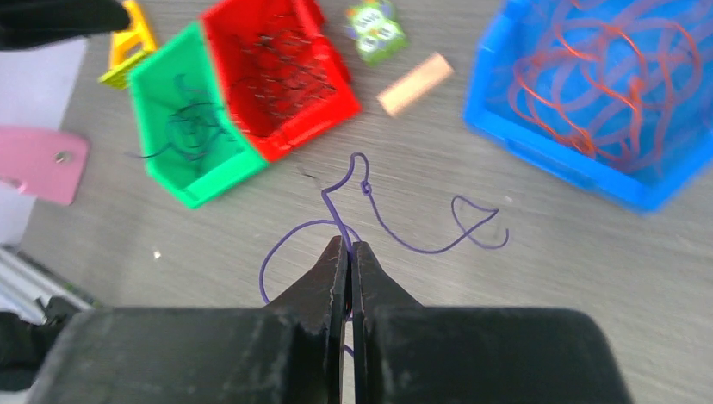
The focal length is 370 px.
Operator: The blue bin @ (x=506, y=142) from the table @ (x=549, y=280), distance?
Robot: 12.4 centimeters.
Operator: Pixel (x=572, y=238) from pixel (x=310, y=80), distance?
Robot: 32.1 centimeters.
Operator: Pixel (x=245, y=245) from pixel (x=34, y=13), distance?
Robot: 29.2 centimeters.
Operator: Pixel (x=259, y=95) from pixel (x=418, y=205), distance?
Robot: 24.1 centimeters.
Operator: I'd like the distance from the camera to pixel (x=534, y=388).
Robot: 3.0 centimeters.
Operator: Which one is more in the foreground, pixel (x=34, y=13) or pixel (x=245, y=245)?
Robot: Pixel (x=34, y=13).
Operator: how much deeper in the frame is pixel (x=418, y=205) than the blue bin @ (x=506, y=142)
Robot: 7.0 centimeters.
